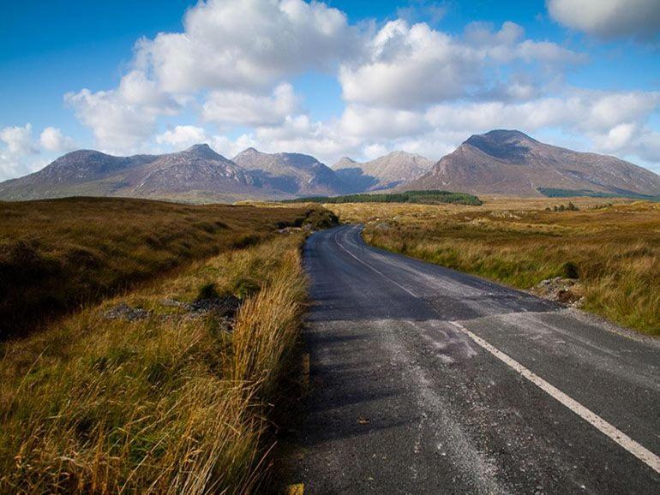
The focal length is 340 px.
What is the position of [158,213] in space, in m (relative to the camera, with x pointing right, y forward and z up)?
(-17.29, 34.03, 3.41)

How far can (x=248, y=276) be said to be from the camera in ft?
36.5

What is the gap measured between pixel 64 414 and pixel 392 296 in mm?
8147

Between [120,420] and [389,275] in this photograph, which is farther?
[389,275]

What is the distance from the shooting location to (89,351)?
4.12 meters

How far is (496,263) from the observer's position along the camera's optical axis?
48.1 feet

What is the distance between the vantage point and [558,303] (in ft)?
28.8

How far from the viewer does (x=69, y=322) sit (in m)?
6.91

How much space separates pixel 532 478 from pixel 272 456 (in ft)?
7.29

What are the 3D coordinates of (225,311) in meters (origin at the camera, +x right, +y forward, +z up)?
(-2.19, 7.05, -1.33)

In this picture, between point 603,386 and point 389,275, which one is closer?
point 603,386

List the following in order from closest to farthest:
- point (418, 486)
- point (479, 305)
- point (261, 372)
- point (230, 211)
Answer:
point (418, 486) < point (261, 372) < point (479, 305) < point (230, 211)

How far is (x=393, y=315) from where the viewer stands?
773cm

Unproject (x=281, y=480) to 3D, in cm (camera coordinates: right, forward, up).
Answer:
(-41, 284, -195)

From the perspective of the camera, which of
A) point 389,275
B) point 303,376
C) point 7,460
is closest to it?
point 7,460

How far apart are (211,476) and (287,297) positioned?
16.6 ft

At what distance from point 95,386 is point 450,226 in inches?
2194

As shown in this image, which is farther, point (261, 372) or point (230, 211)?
point (230, 211)

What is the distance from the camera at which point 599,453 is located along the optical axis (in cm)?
302

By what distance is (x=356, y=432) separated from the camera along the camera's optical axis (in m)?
3.46

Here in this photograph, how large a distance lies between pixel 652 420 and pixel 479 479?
2249mm

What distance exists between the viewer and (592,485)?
2.68 m

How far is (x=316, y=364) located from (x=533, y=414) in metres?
2.86
